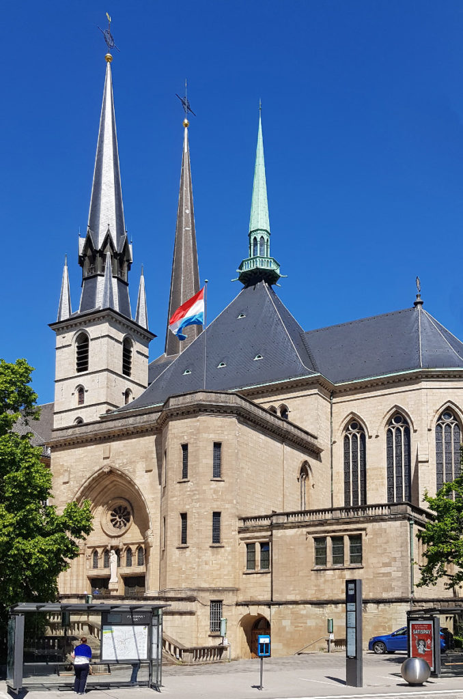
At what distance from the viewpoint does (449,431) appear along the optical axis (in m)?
50.3

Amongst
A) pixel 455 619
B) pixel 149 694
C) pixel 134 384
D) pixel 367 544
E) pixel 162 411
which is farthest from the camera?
pixel 134 384

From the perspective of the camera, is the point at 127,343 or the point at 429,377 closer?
the point at 429,377

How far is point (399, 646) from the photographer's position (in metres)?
33.8

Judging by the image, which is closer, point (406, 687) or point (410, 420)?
point (406, 687)

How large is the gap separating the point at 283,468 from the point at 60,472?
44.9 ft

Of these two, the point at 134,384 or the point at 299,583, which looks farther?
the point at 134,384

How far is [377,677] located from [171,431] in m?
20.1

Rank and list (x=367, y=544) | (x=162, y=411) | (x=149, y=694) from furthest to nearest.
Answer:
(x=162, y=411) → (x=367, y=544) → (x=149, y=694)

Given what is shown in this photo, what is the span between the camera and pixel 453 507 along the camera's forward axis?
109 ft

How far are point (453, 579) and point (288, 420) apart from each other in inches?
735

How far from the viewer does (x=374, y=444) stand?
51688 millimetres

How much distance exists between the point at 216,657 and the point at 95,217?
143 feet

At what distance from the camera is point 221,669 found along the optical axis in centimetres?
3203

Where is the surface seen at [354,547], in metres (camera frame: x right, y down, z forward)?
(5.41, 8.71, 38.94)

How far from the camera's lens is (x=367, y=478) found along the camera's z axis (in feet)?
169

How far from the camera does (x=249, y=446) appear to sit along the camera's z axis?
145 feet

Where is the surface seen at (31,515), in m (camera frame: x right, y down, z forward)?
(-6.87, 5.70, 30.39)

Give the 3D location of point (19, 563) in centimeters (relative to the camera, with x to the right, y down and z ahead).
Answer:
(-708, 715, 2959)

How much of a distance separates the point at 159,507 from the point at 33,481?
1711 centimetres

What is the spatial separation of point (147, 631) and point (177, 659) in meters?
11.2

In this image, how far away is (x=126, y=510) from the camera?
50.1 m

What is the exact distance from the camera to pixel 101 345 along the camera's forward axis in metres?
67.4
